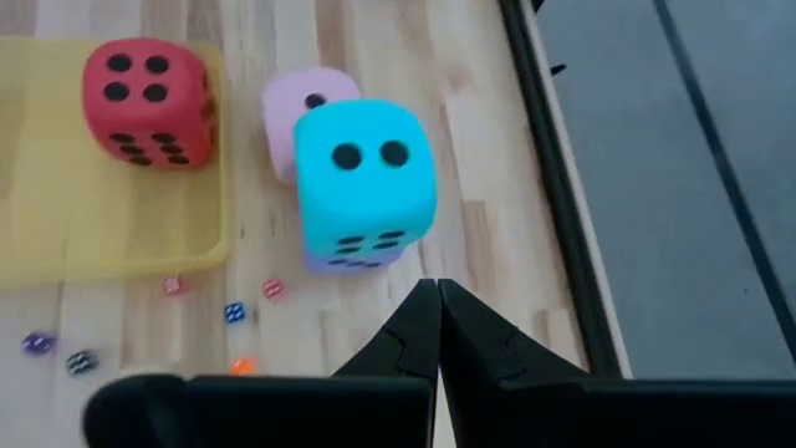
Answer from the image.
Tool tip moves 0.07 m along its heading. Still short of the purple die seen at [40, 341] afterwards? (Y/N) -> Y
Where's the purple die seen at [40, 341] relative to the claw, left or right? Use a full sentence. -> For alignment with the purple die seen at [40, 341], the direction of travel is left.
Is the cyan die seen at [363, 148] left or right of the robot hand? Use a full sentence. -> The side of the gripper that the cyan die seen at [363, 148] is on is the left.
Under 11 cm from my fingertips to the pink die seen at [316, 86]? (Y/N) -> N
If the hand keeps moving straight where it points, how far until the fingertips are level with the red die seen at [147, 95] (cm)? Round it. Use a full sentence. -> Along the tool axis, the red die seen at [147, 95] sits beyond the tool tip by 21 cm.
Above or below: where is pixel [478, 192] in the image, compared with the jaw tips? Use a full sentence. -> Pixel [478, 192] appears above the jaw tips in the image.
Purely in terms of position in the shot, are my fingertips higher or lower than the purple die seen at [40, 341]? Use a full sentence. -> In the shot, the fingertips appear higher than the purple die seen at [40, 341].
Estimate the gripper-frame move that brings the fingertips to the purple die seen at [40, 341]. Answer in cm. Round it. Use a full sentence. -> The TCP reaches the purple die seen at [40, 341] after a tool-frame translation of 28 cm left, 13 cm down and 16 cm forward.
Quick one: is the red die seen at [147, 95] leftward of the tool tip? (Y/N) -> Y
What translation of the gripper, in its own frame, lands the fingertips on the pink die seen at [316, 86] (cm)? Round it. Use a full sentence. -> In the end effector's own frame, reaching the pink die seen at [316, 86] takes a move of 8 cm left, 5 cm up and 25 cm forward.
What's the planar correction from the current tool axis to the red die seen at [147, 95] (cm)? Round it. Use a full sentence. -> Aligning the claw with the red die seen at [147, 95] in the gripper's own frame takes 20 cm left and 4 cm up.
